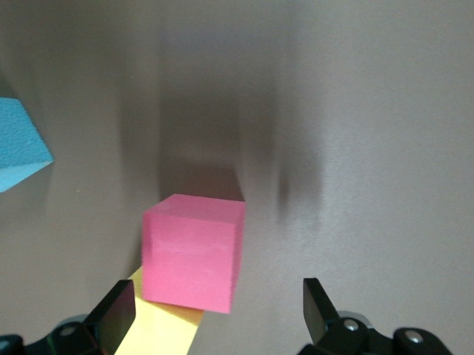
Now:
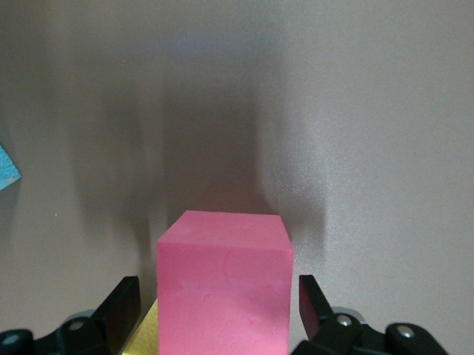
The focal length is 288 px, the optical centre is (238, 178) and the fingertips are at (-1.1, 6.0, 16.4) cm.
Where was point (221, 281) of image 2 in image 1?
[186, 243]
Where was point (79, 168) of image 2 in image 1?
[97, 156]
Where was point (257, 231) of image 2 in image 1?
[220, 211]
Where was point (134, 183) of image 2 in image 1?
[137, 170]
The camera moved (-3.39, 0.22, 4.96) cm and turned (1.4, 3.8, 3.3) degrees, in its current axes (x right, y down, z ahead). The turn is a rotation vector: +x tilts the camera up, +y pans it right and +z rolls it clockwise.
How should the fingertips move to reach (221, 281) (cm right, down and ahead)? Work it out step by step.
Match in image 1: (186, 243)
Lens distortion: small
Without the rotation = (186, 243) rotated by (-1.4, -3.8, -3.3) degrees = (170, 255)
Parallax in x = 170 − 221 = -51 px
Pixels from centre = 170 − 238 = -68 px
Depth = (focal length × move right − pixels from centre × move ahead) / parallax = (288 × (-3.39) − (-68) × 4.96) / (-51) = (-976.32 − (-337.28)) / (-51) = -639.04 / (-51) = 12.5 cm
Right of the camera = (x − centre x) × depth / focal length = (221 − 238) × 12.5 / 288 = -0.7 cm
Down from the camera = (y − centre y) × depth / focal length = (281 − 178) × 12.5 / 288 = 4.5 cm
From the fingertips = (right, down, depth) − fingertips = (-0.7, 4.5, 12.5) − (-1.1, 6.0, 16.4) = (0.4, -1.5, -3.9) cm
Would closing now pinch that exact spot? no
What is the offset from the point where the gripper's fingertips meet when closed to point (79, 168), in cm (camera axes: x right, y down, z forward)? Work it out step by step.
Match in image 1: (97, 156)
Lens distortion: small
Without the rotation = (97, 156) rotated by (-1.4, -3.8, -3.3) degrees = (72, 171)
Parallax in x = 72 − 79 = -7 px, too small to triangulate
Depth ≈ 18.2 cm
Right of the camera ≈ -10.2 cm
Down from the camera ≈ -0.7 cm
From the fingertips = (right, down, depth) − fingertips = (-10.2, -0.7, 18.2) − (-1.1, 6.0, 16.4) = (-9.1, -6.7, 1.8) cm
Would closing now pinch that exact spot? no
